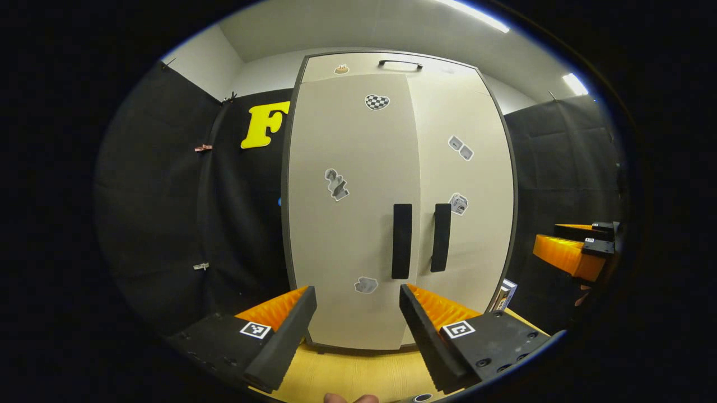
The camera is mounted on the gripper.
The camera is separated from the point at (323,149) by 32.0 cm.
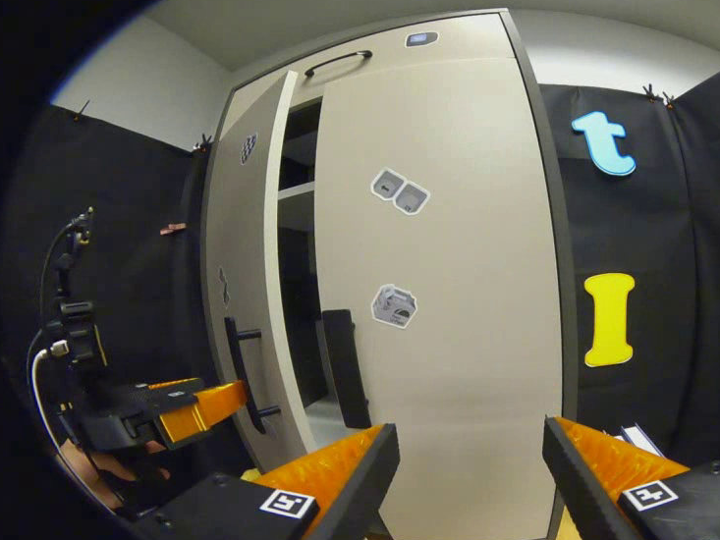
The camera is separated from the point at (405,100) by 33.5 cm.
